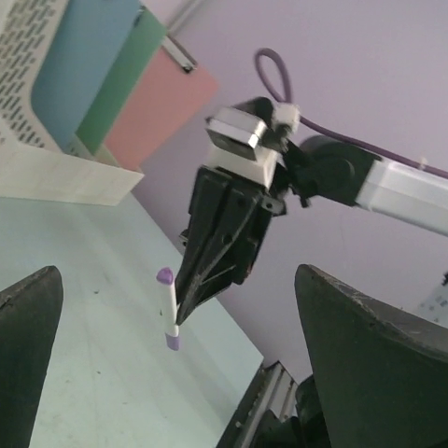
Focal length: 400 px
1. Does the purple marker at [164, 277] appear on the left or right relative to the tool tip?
Left.
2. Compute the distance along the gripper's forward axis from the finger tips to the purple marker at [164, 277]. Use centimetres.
6.7 cm.
